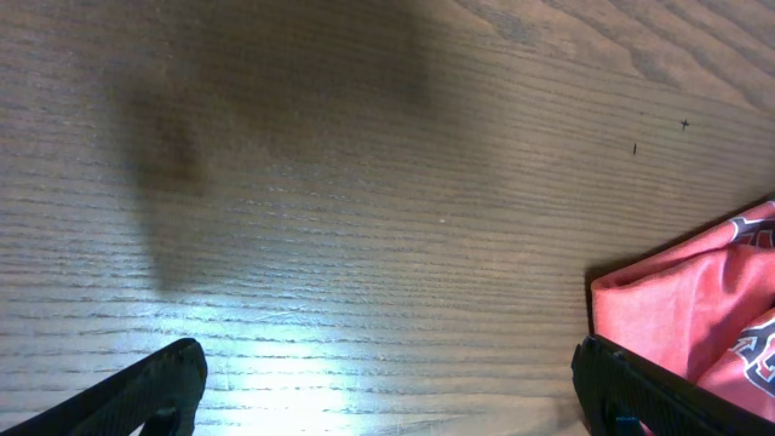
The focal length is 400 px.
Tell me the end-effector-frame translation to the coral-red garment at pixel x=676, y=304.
Shift 157mm to the right, 64mm down and 100mm forward.

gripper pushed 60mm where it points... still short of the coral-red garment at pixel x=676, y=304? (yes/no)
yes

